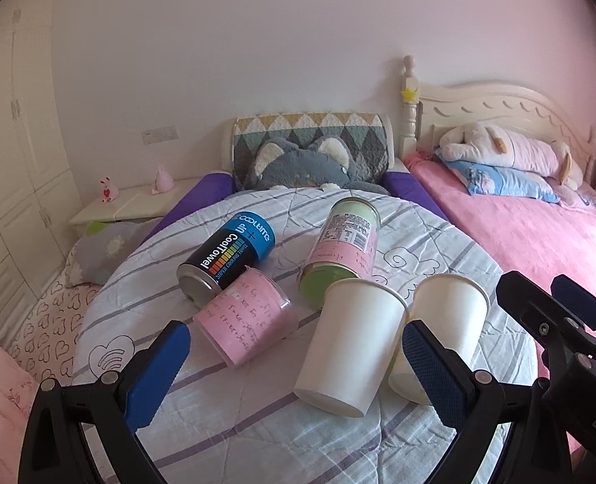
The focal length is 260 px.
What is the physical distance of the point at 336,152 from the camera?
3.112 feet

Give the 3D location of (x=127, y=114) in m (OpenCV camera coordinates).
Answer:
(-1.000, -0.760, 1.130)

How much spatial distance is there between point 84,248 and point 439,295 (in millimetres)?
1368

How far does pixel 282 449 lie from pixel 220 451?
0.151ft

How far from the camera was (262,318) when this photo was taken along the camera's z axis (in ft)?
0.634

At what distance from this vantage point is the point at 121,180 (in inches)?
53.66

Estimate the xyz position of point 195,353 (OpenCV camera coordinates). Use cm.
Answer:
(-9.5, 10.3, 21.0)

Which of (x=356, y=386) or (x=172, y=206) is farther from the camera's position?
(x=172, y=206)

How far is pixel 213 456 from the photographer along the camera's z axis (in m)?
0.130

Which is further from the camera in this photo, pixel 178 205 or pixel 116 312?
pixel 178 205

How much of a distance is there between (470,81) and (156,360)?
5.031 ft

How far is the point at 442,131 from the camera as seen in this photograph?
3.460ft

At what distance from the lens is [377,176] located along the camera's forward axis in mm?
1016

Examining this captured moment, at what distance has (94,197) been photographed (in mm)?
1433

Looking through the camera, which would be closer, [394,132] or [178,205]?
[178,205]

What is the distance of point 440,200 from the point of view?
797mm

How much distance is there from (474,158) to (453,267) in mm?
901

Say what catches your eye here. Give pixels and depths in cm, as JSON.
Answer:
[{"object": "black-and-blue can", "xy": [227, 260], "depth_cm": 24.5}, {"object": "green can", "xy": [342, 249], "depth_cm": 23.0}, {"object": "pink-wrapped cup", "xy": [246, 322], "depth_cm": 18.6}, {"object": "round table", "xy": [258, 454], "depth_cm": 13.4}]
